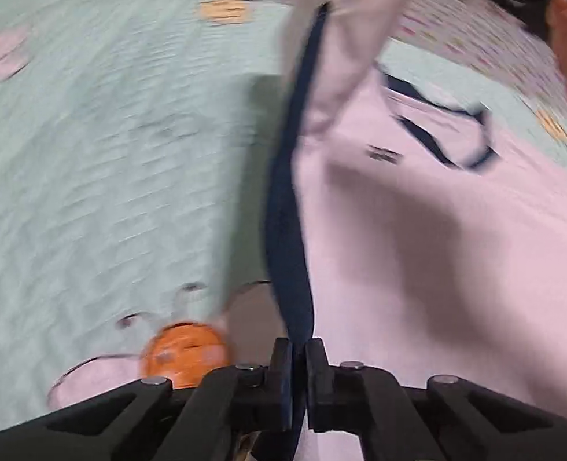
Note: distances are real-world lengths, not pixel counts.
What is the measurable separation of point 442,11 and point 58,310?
1.05 m

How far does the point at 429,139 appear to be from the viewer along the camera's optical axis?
1.371ft

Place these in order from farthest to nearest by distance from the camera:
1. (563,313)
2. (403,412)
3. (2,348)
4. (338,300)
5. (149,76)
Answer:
(149,76)
(563,313)
(338,300)
(2,348)
(403,412)

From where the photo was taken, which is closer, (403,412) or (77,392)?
(403,412)

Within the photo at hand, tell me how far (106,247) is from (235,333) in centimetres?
9.4

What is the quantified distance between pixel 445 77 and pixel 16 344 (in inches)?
24.25

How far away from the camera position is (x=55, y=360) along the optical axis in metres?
0.19

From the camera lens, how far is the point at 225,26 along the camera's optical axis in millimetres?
494

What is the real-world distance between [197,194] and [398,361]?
171mm

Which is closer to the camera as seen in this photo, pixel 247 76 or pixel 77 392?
pixel 77 392

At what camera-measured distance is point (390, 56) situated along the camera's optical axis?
568 millimetres

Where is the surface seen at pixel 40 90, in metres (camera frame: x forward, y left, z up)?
(0.324, 0.216, 0.125)

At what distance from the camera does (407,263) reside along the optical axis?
0.950 ft

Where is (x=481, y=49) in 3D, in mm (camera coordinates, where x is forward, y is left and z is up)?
(790, -419, 390)

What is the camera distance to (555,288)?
319 mm

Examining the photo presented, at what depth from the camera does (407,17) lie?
774 mm

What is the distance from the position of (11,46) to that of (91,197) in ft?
0.82

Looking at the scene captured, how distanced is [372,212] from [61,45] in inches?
14.06

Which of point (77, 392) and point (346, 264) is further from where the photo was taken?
point (346, 264)

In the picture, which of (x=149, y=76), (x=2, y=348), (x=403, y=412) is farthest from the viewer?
(x=149, y=76)

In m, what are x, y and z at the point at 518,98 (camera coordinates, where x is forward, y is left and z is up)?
(0.634, -0.400, 0.230)

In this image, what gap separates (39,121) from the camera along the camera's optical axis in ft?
0.98

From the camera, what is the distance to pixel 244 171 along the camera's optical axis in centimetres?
31.8
